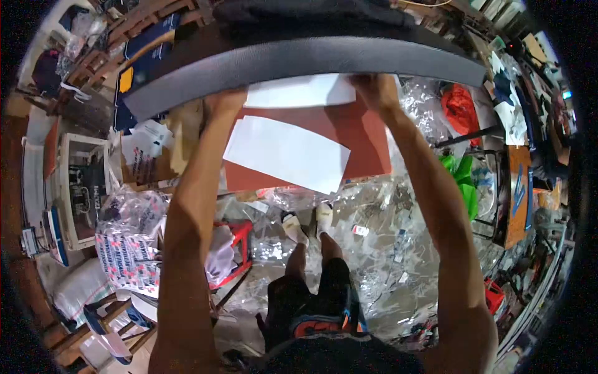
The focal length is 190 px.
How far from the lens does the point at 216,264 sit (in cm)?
79.3

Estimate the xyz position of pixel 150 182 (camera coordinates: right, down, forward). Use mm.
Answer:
(-695, 7, 764)

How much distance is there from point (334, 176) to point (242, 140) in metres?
0.22

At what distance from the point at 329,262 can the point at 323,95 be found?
60.5 centimetres

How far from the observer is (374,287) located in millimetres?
1215

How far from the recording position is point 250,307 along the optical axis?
127.7 centimetres

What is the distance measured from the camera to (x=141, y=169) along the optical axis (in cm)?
72.6

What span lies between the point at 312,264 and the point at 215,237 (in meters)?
0.68

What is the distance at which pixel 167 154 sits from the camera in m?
0.73

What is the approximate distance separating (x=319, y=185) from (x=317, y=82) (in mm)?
226

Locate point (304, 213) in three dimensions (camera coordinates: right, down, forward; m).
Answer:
(0.096, 0.215, 1.273)

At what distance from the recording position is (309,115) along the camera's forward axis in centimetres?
42.4

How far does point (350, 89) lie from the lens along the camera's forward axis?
38.1 centimetres

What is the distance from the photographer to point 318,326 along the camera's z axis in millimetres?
396

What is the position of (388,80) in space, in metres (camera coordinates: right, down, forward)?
(0.191, -0.197, 0.300)

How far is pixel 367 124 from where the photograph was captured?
0.41 meters
